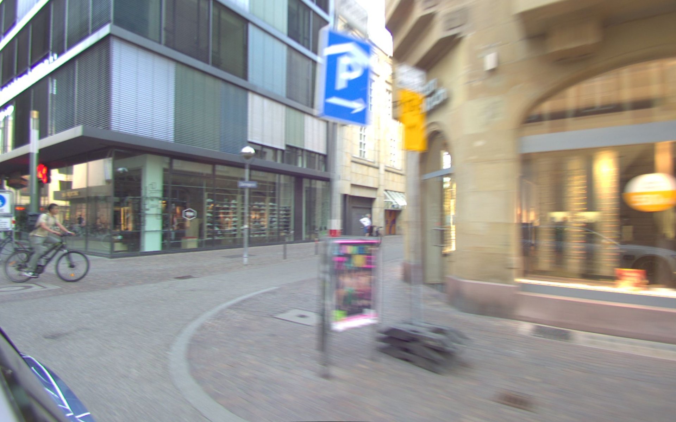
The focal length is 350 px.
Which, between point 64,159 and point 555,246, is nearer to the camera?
point 555,246

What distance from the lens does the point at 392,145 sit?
3122 centimetres

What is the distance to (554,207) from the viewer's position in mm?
5190

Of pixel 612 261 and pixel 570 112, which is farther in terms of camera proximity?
pixel 570 112

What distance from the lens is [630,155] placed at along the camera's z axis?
932 cm

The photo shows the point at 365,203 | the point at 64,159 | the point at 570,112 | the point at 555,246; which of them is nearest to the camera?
the point at 555,246

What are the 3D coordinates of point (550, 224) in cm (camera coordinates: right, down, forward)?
(325, 22, 523)

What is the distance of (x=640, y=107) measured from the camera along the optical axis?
6.03 meters

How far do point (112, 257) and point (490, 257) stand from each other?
12.0 meters

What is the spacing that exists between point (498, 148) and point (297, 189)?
1559 centimetres

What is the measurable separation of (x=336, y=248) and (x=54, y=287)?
12.5 metres

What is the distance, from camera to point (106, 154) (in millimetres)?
13728

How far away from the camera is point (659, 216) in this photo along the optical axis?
17.2 metres

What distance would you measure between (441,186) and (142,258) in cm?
1080

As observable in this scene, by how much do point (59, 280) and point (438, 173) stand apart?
857 centimetres

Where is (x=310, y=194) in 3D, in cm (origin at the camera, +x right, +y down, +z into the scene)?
(-150, -98, 2382)

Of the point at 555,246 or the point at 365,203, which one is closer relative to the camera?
the point at 555,246

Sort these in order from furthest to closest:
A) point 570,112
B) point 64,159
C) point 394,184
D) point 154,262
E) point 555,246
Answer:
point 394,184
point 64,159
point 154,262
point 570,112
point 555,246

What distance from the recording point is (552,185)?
5.32 meters

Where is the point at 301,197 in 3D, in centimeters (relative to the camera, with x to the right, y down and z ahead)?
(-178, -69, 2026)

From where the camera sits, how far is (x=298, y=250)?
16568 mm

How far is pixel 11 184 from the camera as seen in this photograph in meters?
18.8

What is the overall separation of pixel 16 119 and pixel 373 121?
22.3m
